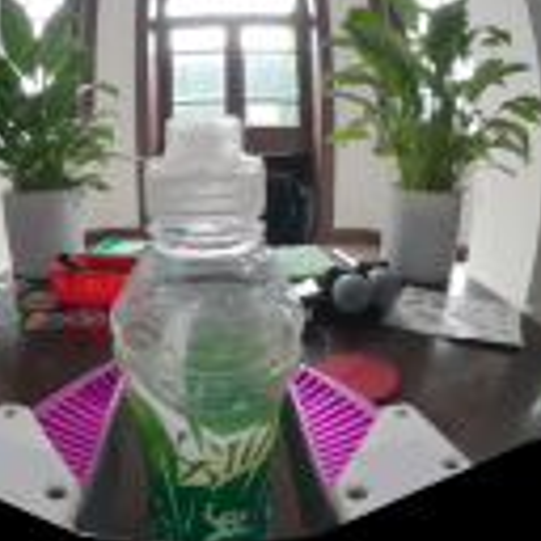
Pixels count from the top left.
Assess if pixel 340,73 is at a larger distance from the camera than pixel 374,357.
yes
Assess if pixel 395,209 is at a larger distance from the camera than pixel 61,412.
yes
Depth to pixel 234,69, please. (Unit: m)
3.296 m
